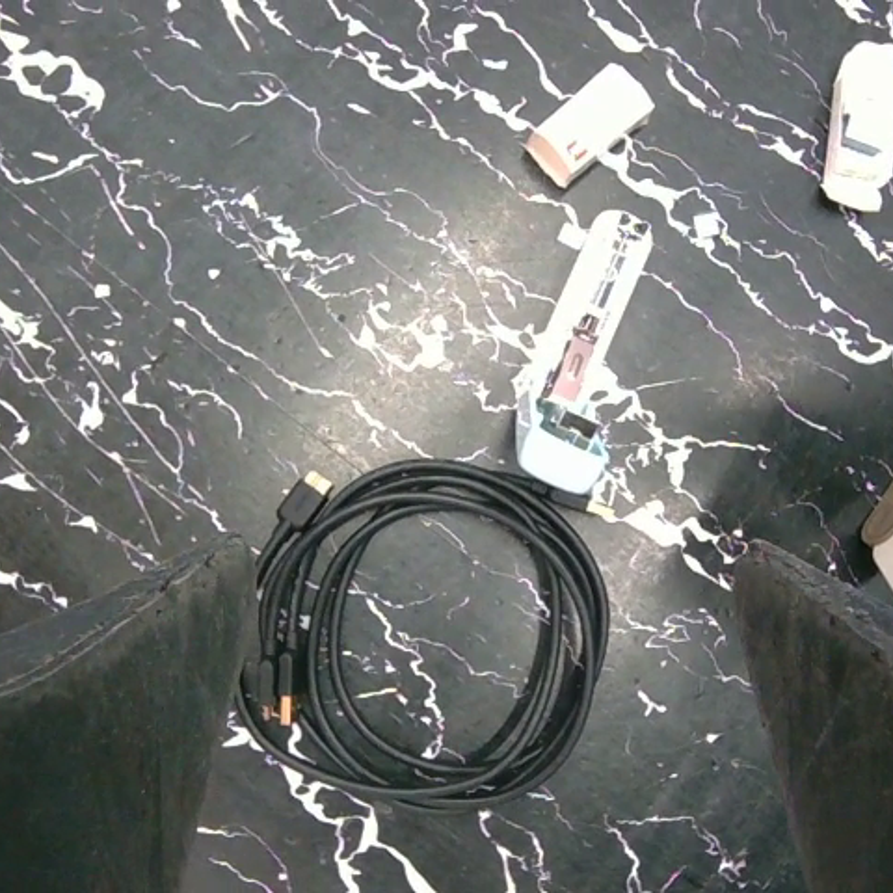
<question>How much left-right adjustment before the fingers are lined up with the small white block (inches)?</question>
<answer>7 in right</answer>
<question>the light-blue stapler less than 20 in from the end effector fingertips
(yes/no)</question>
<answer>Yes</answer>
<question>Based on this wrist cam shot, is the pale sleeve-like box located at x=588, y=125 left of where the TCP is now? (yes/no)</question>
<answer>No</answer>
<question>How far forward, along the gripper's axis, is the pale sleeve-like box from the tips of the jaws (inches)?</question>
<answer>11 in</answer>
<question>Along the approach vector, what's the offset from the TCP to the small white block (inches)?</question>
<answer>12 in</answer>
